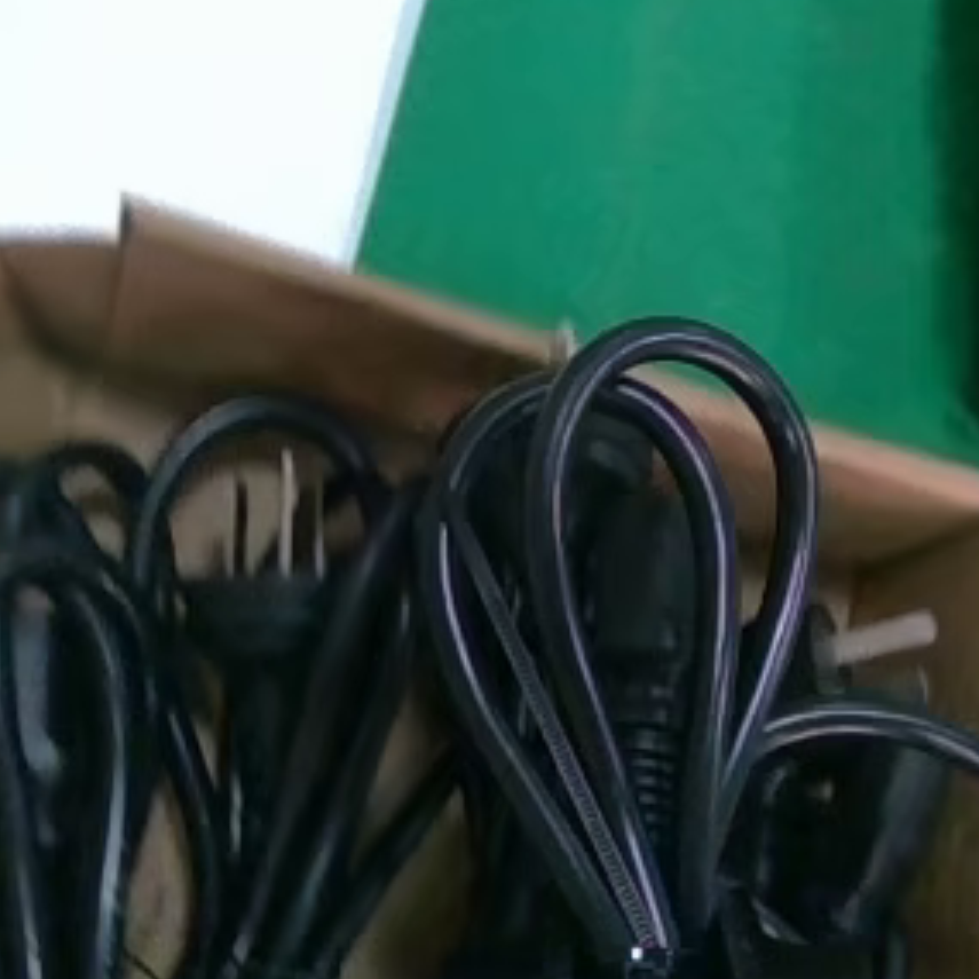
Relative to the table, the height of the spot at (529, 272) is 0.0 in.
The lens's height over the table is 10.6 in.
